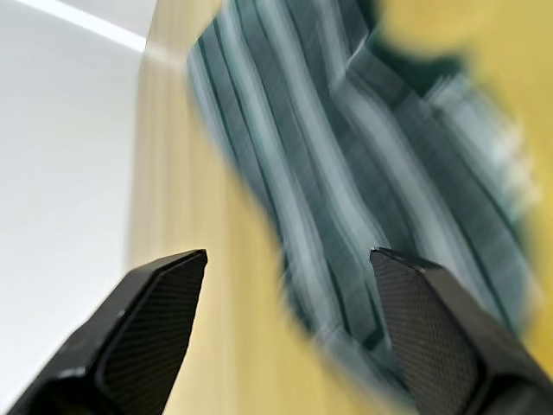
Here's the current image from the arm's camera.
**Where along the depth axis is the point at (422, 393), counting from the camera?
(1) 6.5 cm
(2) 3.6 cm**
1

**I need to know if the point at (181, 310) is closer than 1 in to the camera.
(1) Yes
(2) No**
2

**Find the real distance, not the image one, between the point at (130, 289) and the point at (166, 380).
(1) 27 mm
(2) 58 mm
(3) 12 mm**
1

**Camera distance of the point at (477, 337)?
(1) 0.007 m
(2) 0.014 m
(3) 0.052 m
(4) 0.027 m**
3

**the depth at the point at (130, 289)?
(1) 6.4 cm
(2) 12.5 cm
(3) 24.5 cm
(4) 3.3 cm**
1

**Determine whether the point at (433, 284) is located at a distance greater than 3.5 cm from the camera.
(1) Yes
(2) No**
1

